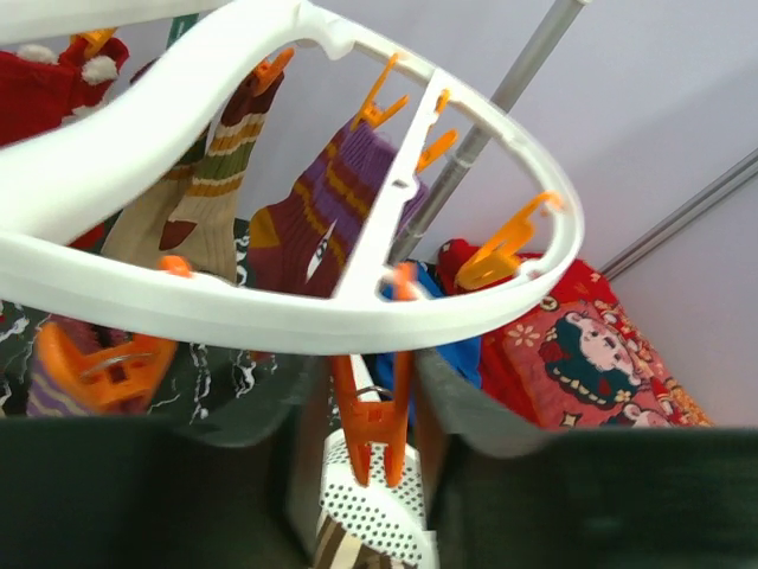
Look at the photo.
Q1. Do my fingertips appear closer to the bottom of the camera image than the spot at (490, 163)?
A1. Yes

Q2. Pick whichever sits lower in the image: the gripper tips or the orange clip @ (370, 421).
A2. The orange clip @ (370, 421)

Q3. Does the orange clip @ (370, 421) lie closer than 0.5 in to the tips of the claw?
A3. No

